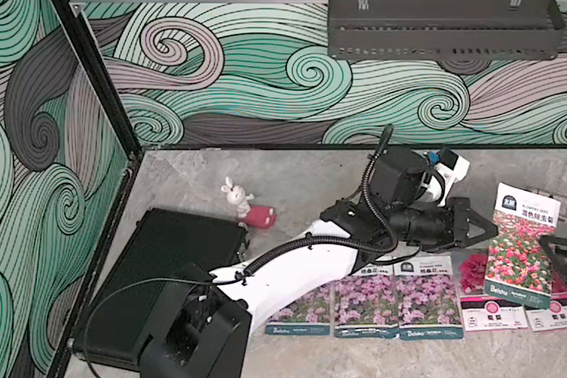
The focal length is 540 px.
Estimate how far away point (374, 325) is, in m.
0.945
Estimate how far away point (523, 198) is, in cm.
82.6
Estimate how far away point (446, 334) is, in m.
0.941
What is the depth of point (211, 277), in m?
0.521
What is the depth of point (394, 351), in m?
0.925
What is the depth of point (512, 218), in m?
0.814
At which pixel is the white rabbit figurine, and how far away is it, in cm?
(237, 194), 104.7 cm
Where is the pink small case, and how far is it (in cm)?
(258, 215), 110.2 cm
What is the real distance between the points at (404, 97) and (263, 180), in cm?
36.0
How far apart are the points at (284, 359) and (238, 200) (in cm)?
32.2
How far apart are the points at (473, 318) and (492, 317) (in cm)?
3.4
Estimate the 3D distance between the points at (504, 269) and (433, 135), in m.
0.525
